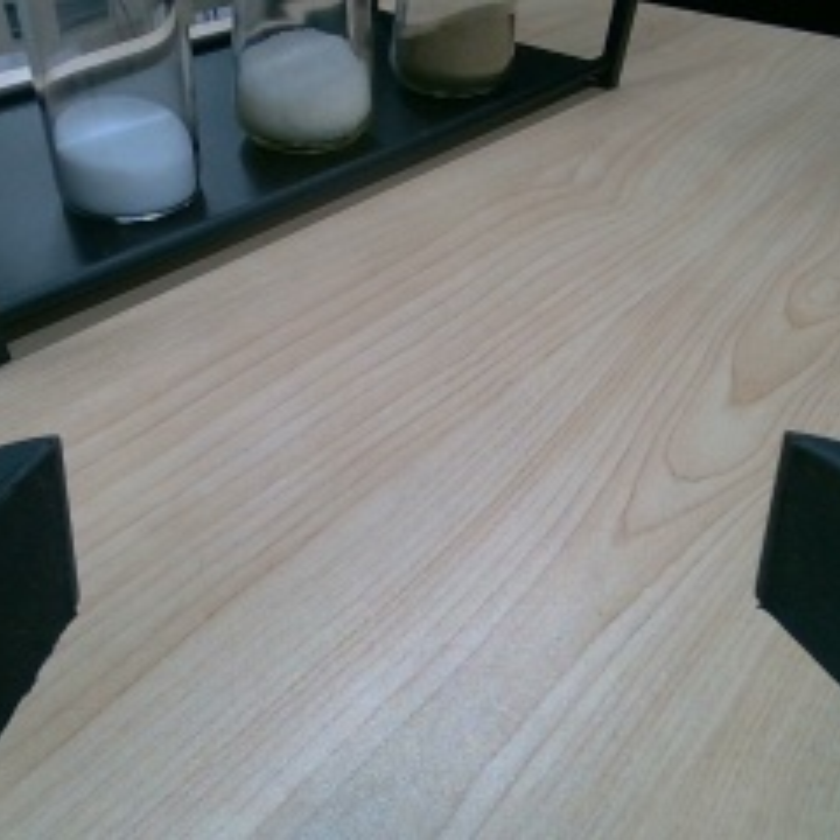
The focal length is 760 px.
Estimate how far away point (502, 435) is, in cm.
21.8
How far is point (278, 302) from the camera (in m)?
0.27
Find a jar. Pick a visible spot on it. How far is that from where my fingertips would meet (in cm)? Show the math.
Where the fingertips would meet: at (400, 471), depth ~ 11.4 cm
Jar: at (106, 47), depth ~ 25.2 cm
Ahead = object depth - fingertip depth = 25.2 - 11.4 = 13.8 cm
Right of the fingertips ~ -8.6 cm
Down from the fingertips ~ -13.2 cm
Total distance = sqrt(ahead**2 + right**2 + down**2) = sqrt(13.8**2 + (-8.6)**2 + (-13.2)**2) = 20.9 cm
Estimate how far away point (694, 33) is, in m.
0.56
